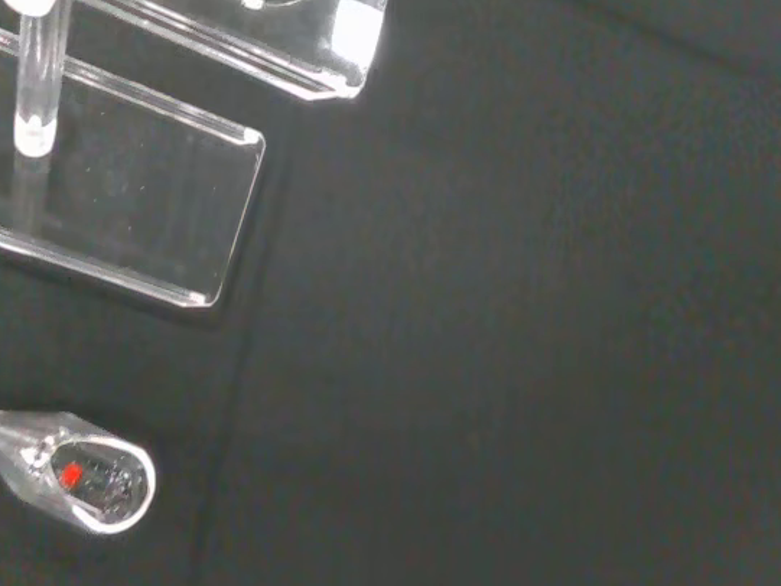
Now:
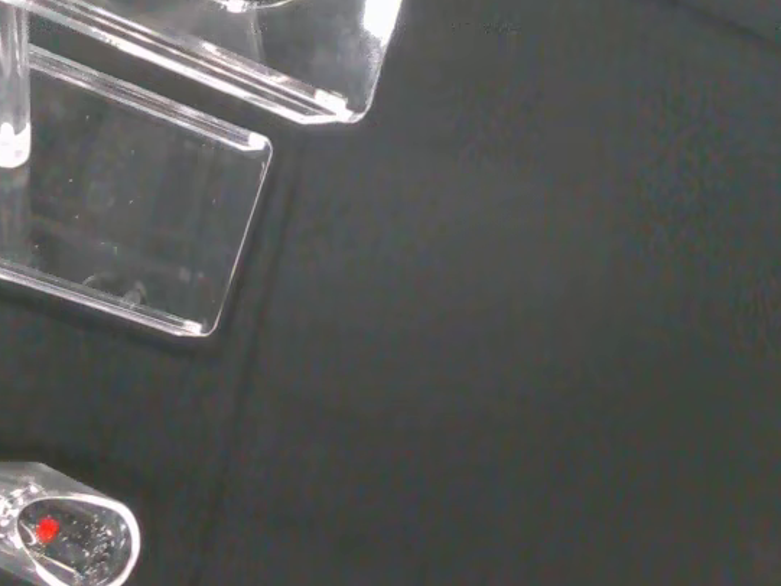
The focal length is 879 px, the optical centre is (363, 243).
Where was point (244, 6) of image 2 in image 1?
[261, 4]
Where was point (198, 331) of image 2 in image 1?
[202, 301]
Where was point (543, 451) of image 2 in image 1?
[509, 412]
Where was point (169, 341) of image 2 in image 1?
[176, 311]
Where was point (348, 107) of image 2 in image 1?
[347, 83]
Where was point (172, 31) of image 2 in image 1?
[206, 22]
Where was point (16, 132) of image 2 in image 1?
[44, 124]
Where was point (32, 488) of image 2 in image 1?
[62, 435]
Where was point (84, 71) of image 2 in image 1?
[99, 73]
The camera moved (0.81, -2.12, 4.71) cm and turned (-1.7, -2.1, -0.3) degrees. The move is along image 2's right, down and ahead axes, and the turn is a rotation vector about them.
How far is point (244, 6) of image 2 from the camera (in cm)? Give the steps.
In image 1: (261, 4)
Lens distortion: small
With the camera's turn undone = (261, 4) rotated by (1.7, 2.1, 0.3) degrees = (294, -24)
Shift in x = 294 - 244 = 50 px
Pixels from centre = 294 - 363 = -69 px
Depth = (focal length · move right - pixels from centre · move ahead) / shift = (879 · 0.81 - (-69) · 4.71) / 50 = (711.99 - (-324.99)) / 50 = 1036.98 / 50 = 20.7 cm
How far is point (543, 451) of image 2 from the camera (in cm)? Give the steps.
In image 1: (509, 412)
Lens distortion: small
With the camera's turn undone = (509, 412) rotated by (1.7, 2.1, 0.3) degrees = (541, 387)
Shift in y = 387 - 451 = -64 px
Pixels from centre = 387 - 243 = 144 px
Depth = (focal length · move down - pixels from centre · move ahead) / shift = (879 · (-2.12) - 144 · 4.71) / (-64) = (-1863.48 - 678.24) / (-64) = -2541.72 / (-64) = 39.7 cm
